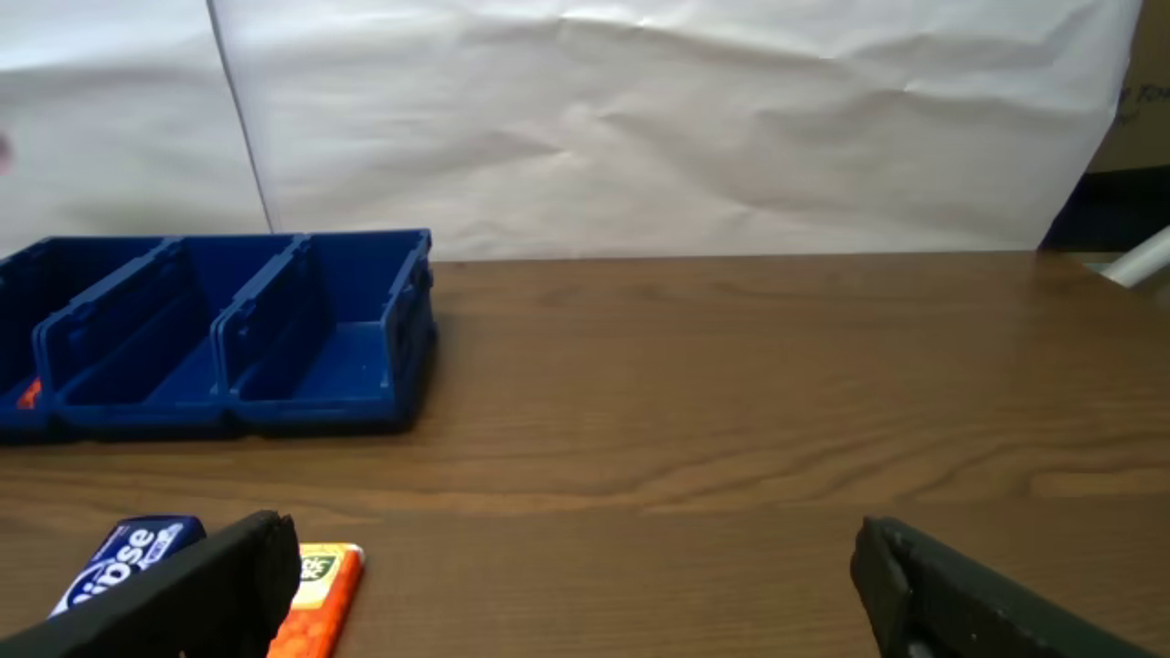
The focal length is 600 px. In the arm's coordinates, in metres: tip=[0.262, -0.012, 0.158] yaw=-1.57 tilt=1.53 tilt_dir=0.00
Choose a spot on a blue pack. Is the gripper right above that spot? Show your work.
Blue pack: pixel (127, 547)
Going straight down, the gripper lands: below the image
Offset right in the image ≈ -0.205 m
Offset up in the image ≈ 0.104 m
Image right, in the arm's axes = (cos(yaw), sin(yaw)) = (cos(-1.57), sin(-1.57)) = (0.001, -1.000)
Image up, in the arm's axes = (-sin(yaw), cos(yaw)) = (1.000, 0.001)
Move = offset right · image right + offset up · image up = -0.205 · (0.001, -1.000) + 0.104 · (1.000, 0.001) = (0.104, 0.205) m
Target = tip + move = (0.262, -0.012) + (0.104, 0.205) = (0.366, 0.193) m
Distance to move = √(0.104² + 0.205²) = 0.230 m
Lined up (within 0.02 m)? 0.230 ≥ 0.02, so no
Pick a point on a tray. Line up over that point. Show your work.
Tray: pixel (240, 339)
Going straight down, the gripper lands: below the image
Offset right in the image ≈ -0.207 m
Offset up in the image ≈ 0.227 m
Image right, in the arm's axes = (cos(yaw), sin(yaw)) = (cos(-1.57), sin(-1.57)) = (0.001, -1.000)
Image up, in the arm's axes = (-sin(yaw), cos(yaw)) = (1.000, 0.001)
Move = offset right · image right + offset up · image up = -0.207 · (0.001, -1.000) + 0.227 · (1.000, 0.001) = (0.227, 0.207) m
Target = tip + move = (0.262, -0.012) + (0.227, 0.207) = (0.489, 0.195) m
Distance to move = √(0.227² + 0.207²) = 0.307 m
Already lined up (within 0.02 m)? 0.307 ≥ 0.02, so no
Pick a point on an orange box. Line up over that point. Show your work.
Orange box: pixel (322, 576)
Going straight down, the gripper lands: below the image
Offset right in the image ≈ -0.121 m
Offset up in the image ≈ 0.104 m
Image right, in the arm's axes = (cos(yaw), sin(yaw)) = (cos(-1.57), sin(-1.57)) = (0.001, -1.000)
Image up, in the arm's axes = (-sin(yaw), cos(yaw)) = (1.000, 0.001)
Move = offset right · image right + offset up · image up = -0.121 · (0.001, -1.000) + 0.104 · (1.000, 0.001) = (0.104, 0.121) m
Target = tip + move = (0.262, -0.012) + (0.104, 0.121) = (0.366, 0.109) m
Distance to move = √(0.104² + 0.121²) = 0.160 m
Already lined up (within 0.02 m)? 0.160 ≥ 0.02, so no
